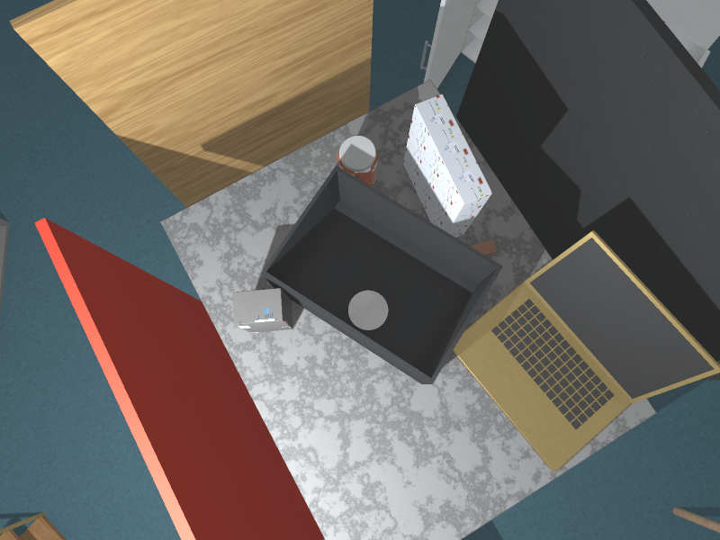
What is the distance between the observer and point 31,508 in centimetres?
186.1

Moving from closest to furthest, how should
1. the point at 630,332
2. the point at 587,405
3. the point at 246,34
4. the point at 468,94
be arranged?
the point at 630,332
the point at 587,405
the point at 246,34
the point at 468,94

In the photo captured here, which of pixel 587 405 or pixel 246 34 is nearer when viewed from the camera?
pixel 587 405

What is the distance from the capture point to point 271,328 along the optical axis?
1.070 metres

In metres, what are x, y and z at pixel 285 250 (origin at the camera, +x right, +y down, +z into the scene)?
(-0.146, -0.038, 1.019)

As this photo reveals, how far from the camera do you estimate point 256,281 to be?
114.9 cm

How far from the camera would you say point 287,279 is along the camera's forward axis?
3.762ft

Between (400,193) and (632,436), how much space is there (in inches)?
55.67

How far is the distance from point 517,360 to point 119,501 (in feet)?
5.142

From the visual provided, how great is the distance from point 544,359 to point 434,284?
0.282m

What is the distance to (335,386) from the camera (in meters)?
1.099

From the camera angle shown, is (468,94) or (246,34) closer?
(246,34)

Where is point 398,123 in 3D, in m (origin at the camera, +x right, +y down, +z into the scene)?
(0.091, -0.349, 1.233)

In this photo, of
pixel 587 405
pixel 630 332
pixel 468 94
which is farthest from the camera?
pixel 468 94

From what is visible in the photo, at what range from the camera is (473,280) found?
113.8 cm

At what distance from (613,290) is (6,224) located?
7.221 ft

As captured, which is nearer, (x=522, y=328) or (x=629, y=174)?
(x=629, y=174)

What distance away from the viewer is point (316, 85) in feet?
5.155

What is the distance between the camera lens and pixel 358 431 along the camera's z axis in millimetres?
1080

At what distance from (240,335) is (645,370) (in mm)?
833

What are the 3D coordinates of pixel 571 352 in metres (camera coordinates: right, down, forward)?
(0.452, 0.176, 1.103)

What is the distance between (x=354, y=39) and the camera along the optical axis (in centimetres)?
146.2

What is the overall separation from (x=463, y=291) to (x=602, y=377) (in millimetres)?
341
